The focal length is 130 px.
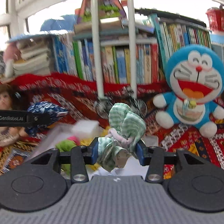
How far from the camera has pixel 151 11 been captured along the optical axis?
31.9cm

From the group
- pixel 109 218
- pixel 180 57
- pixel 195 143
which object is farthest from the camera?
pixel 195 143

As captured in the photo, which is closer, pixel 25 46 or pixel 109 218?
pixel 109 218

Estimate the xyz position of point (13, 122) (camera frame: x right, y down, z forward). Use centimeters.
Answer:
(-11.5, 1.3, 11.8)

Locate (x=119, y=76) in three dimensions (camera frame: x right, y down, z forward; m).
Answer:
(0.026, -0.125, 0.440)

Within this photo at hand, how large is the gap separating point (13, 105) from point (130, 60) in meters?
0.425

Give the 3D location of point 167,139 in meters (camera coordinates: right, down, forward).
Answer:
(0.147, 0.073, 0.314)

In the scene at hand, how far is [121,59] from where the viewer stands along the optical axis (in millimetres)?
410

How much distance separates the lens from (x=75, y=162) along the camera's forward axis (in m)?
0.073

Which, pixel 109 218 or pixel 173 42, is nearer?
pixel 109 218

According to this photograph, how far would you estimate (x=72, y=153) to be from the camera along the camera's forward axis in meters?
0.086

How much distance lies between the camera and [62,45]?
35.9 centimetres

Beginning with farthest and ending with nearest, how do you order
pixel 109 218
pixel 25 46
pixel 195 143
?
1. pixel 25 46
2. pixel 195 143
3. pixel 109 218

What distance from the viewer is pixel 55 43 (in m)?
0.356

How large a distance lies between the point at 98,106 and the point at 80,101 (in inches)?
3.21

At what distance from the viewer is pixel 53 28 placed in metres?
0.463

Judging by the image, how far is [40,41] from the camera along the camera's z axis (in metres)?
0.358

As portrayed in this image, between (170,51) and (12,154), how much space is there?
63.4 cm

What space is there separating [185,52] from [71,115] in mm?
417

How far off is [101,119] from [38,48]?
0.358 m

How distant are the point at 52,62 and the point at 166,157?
0.437 metres

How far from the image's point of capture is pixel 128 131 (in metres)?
0.130

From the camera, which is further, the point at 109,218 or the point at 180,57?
the point at 180,57
